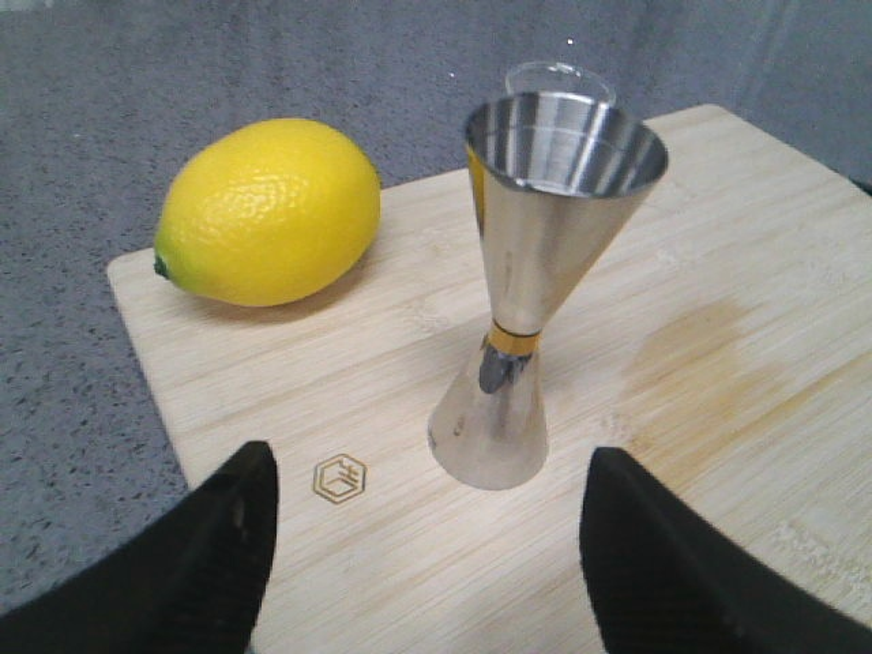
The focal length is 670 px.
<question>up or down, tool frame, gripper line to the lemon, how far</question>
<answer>up by 0.8 inches</answer>
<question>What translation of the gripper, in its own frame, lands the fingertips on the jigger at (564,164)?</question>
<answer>right by 1.3 inches, then up by 1.8 inches, then forward by 2.8 inches</answer>
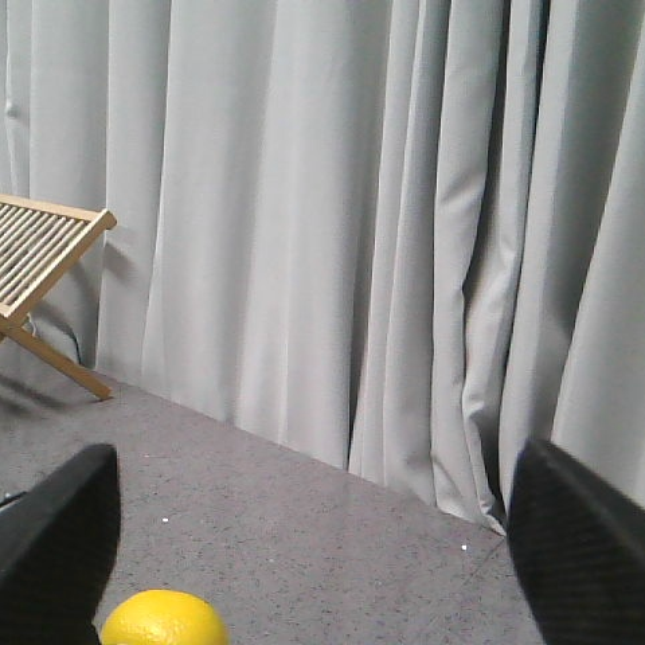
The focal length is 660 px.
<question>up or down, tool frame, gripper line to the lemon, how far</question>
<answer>down by 10.3 inches</answer>
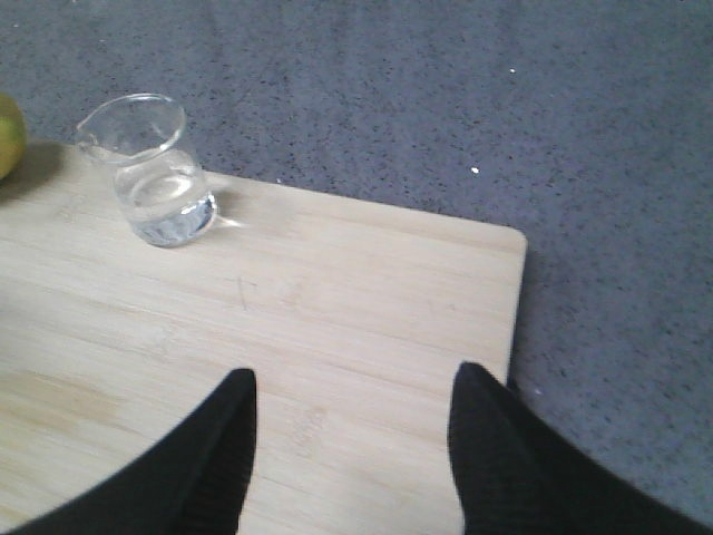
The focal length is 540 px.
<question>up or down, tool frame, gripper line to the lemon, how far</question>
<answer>up by 1.5 inches</answer>
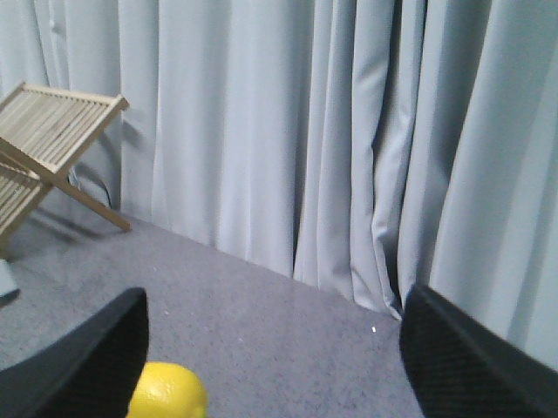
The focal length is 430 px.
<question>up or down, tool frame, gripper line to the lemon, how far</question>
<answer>down by 8.3 inches</answer>
